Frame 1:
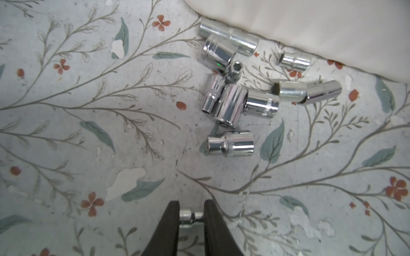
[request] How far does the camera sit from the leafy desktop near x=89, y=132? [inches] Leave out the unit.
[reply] 4.2
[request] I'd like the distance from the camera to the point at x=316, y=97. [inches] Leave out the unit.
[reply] 4.2
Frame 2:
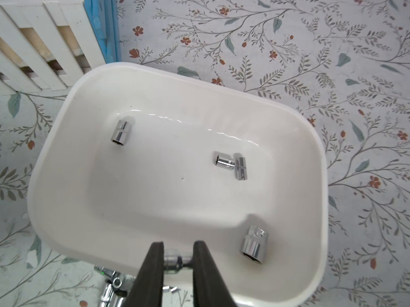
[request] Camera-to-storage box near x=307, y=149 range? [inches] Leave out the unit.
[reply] 8.0
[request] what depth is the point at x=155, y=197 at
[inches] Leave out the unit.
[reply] 7.5
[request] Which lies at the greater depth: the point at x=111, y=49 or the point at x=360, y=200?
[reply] point at x=360, y=200
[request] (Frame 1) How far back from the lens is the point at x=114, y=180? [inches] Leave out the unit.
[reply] 4.0
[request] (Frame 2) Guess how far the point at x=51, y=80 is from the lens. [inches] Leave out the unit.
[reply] 7.4
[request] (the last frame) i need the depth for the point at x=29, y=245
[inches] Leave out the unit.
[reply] 6.2
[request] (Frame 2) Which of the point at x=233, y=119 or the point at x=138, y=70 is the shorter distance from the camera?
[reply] point at x=138, y=70
